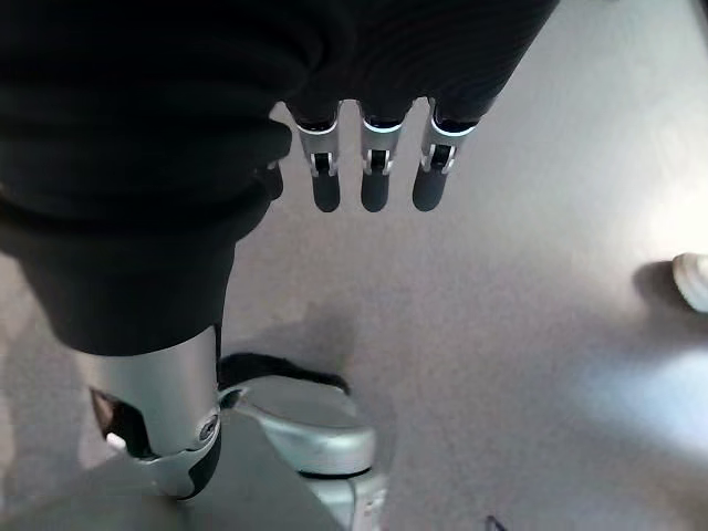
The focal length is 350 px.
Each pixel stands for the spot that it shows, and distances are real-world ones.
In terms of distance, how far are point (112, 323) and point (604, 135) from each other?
952mm

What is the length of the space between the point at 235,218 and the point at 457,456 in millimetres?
602

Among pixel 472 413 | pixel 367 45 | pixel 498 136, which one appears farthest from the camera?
pixel 498 136

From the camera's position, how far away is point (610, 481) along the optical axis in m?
0.582

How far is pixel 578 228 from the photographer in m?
0.674

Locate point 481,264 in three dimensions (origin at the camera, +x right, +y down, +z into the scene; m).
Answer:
(0.260, -0.032, 0.629)

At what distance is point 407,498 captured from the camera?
535 millimetres

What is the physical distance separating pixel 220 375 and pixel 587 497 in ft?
2.057

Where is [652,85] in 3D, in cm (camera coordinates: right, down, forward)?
(72.1, -45.1, 78.9)

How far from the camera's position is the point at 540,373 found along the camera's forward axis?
1.975ft

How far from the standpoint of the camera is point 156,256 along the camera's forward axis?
0.069m

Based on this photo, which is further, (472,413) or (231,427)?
(472,413)

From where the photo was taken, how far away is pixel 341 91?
8.9 cm

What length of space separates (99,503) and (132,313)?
0.104 meters

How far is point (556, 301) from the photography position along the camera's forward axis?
634 millimetres

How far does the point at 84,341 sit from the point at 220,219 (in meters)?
0.041

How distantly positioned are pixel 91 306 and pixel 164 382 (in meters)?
0.027

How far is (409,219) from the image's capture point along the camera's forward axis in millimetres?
628

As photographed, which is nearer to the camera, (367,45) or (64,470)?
(367,45)

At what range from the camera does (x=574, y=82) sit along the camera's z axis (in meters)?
0.754

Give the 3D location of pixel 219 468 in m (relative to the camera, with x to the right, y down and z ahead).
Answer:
(-0.051, 0.081, 0.152)

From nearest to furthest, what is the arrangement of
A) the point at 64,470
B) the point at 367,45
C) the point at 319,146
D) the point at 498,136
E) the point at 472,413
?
the point at 367,45 < the point at 319,146 < the point at 64,470 < the point at 472,413 < the point at 498,136

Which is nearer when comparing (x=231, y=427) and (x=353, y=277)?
(x=231, y=427)
